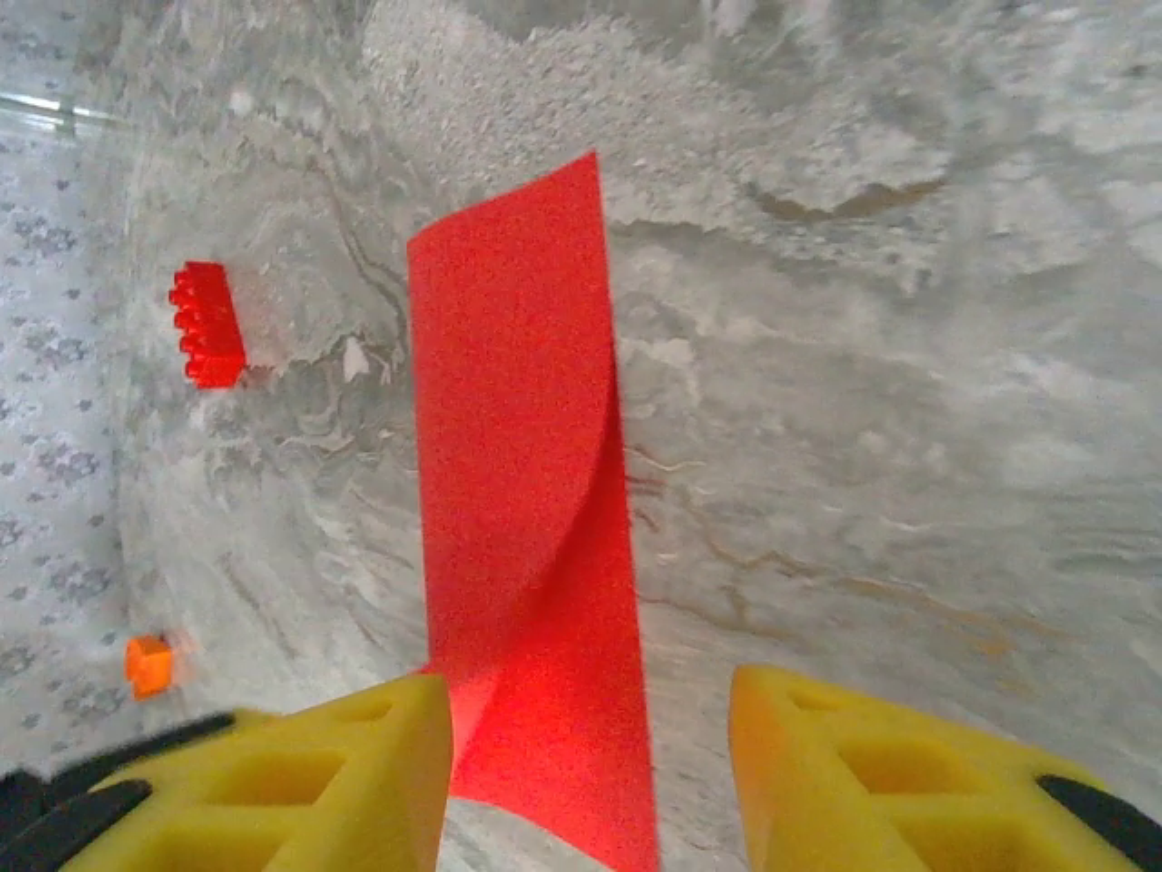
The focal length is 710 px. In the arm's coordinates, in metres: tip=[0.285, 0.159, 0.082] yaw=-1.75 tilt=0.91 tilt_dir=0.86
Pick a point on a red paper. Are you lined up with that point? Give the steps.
Red paper: at (534, 644)
Where the gripper would land, going straight down: (848, 606)
Offset right in the picture ~ -0.098 m
Offset up in the picture ~ -0.030 m
Picture right, in the arm's axes = (cos(yaw), sin(yaw)) = (cos(-1.75), sin(-1.75)) = (-0.178, -0.984)
Picture up, in the arm's axes = (-sin(yaw), cos(yaw)) = (0.984, -0.178)
Move = offset right * picture right + offset up * picture up = -0.098 * (-0.178, -0.984) + (-0.030) * (0.984, -0.178) = (-0.012, 0.102) m
New position = tip + move = (0.285, 0.159) + (-0.012, 0.102) = (0.273, 0.261) m
Length of the move = sqrt((-0.012)**2 + 0.102**2) = 0.103 m
Lined up (within 0.02 m)? 0.103 >= 0.02, so no
